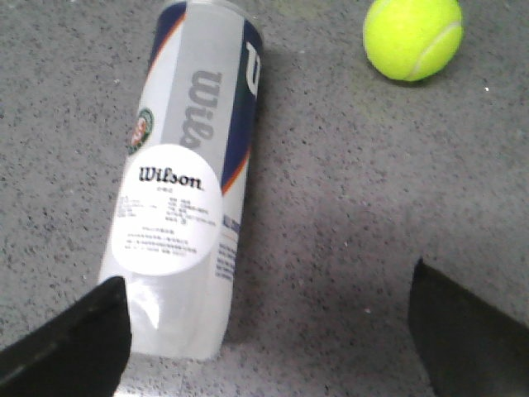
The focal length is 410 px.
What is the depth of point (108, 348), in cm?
9.9
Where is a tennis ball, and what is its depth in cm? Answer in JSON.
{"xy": [412, 36], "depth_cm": 27.4}
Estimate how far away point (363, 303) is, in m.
0.265
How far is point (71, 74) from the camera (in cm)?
33.3
